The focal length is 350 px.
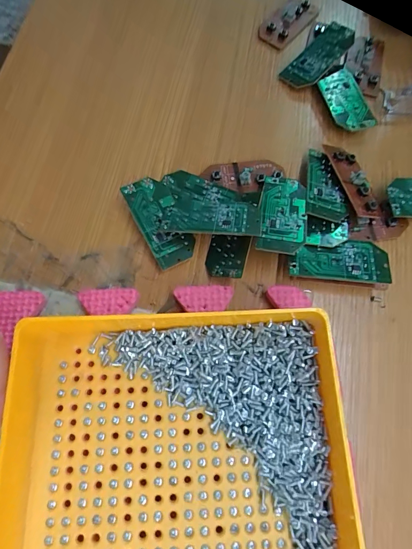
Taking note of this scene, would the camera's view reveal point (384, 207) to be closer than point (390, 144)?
Yes

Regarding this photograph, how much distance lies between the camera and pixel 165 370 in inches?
7.07

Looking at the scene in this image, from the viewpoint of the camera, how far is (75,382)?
0.593 feet

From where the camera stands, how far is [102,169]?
9.57 inches

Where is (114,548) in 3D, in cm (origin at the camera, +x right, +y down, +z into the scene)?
(-4.1, 12.4, 15.8)

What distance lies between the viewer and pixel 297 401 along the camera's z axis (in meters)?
0.171

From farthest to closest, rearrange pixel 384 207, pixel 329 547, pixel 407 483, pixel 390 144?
pixel 390 144 > pixel 384 207 > pixel 407 483 > pixel 329 547

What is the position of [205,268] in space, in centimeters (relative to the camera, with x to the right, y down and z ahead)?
(0.0, -0.4, 22.5)

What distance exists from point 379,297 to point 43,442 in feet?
0.677

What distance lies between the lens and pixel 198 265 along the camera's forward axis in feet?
0.739

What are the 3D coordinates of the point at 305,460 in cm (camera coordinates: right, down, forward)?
(4.7, 8.7, 16.4)

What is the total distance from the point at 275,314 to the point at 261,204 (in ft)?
0.271

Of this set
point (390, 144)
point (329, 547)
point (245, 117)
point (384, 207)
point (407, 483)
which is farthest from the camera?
point (245, 117)

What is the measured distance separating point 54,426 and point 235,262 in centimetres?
13.1

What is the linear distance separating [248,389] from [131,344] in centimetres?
6.4

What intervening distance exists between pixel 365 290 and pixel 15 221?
0.231 metres

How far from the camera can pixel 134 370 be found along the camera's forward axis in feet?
0.599

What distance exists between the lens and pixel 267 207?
222mm

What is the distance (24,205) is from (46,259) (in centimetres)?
4.4

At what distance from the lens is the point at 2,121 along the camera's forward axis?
0.856 ft

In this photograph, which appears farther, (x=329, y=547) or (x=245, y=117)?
(x=245, y=117)

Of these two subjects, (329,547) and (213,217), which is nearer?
(329,547)

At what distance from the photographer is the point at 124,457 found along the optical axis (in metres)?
0.170
